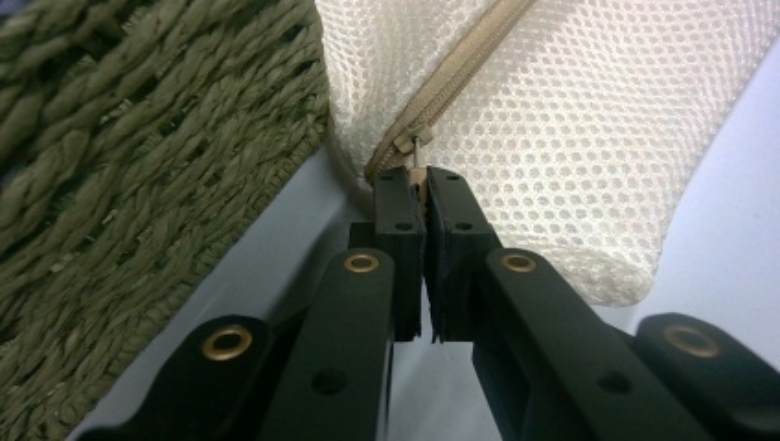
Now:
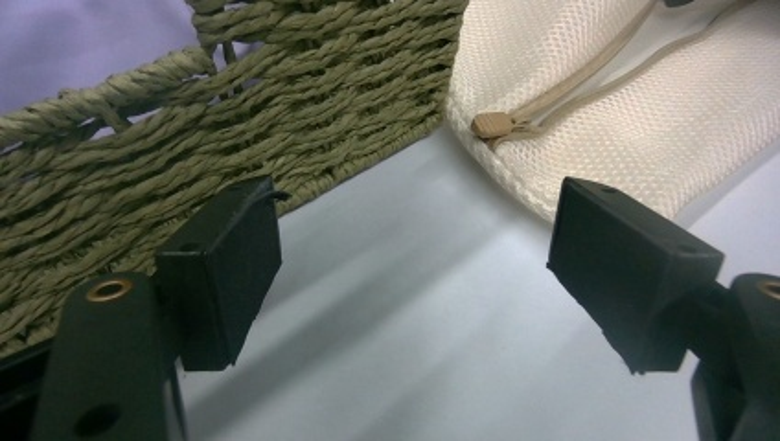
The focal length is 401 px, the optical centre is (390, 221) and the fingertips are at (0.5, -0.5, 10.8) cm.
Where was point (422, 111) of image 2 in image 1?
[295, 133]
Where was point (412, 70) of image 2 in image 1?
[253, 95]
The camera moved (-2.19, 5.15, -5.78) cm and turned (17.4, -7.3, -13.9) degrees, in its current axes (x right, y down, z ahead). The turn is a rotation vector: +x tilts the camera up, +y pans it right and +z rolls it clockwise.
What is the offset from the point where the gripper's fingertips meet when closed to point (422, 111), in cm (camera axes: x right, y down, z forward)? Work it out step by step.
Same point in image 1: (295, 133)
Lens distortion: small
Corrected for the turn = (295, 133) rotated by (-17.4, 7.3, 13.9) degrees = (358, 242)
Disparity in y = 242 − 111 = 131 px
Pixels from centre = 242 − 221 = 21 px
Depth = (focal length × move down − pixels from centre × move ahead) / disparity = (401 × 5.15 − 21 × (-5.78)) / 131 = (2065.15 − (-121.38)) / 131 = 2186.53 / 131 = 16.7 cm
Right of the camera = (x − centre x) × depth / focal length = (422 − 390) × 16.7 / 401 = 1.3 cm
Down from the camera = (y − centre y) × depth / focal length = (111 − 221) × 16.7 / 401 = -4.6 cm
Offset = (right, down, depth) − fingertips = (1.3, -4.6, 16.7) − (0.5, -0.5, 10.8) = (0.8, -4.1, 5.9) cm
Between the fingers? no
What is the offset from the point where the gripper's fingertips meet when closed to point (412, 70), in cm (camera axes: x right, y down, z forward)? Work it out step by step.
Same point in image 1: (253, 95)
Lens distortion: small
Corrected for the turn = (253, 95) rotated by (-17.4, 7.3, 13.9) degrees = (331, 201)
Disparity in y = 201 − 70 = 131 px
Pixels from centre = 201 − 221 = -20 px
Depth = (focal length × move down − pixels from centre × move ahead) / disparity = (401 × 5.15 − (-20) × (-5.78)) / 131 = (2065.15 − 115.6) / 131 = 1949.55 / 131 = 14.9 cm
Right of the camera = (x − centre x) × depth / focal length = (412 − 390) × 14.9 / 401 = 0.8 cm
Down from the camera = (y − centre y) × depth / focal length = (70 − 221) × 14.9 / 401 = -5.6 cm
Offset = (right, down, depth) − fingertips = (0.8, -5.6, 14.9) − (0.5, -0.5, 10.8) = (0.3, -5.1, 4.1) cm
Between the fingers? no
